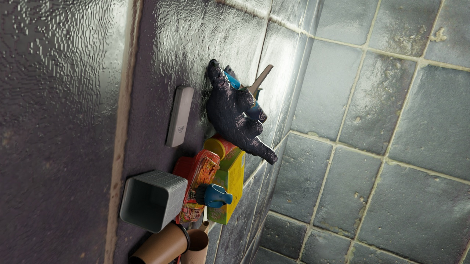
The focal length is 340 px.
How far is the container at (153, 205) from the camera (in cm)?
67.1
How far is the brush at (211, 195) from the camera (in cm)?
81.4
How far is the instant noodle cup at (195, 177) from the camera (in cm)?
84.6
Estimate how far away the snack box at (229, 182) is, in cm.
105.0
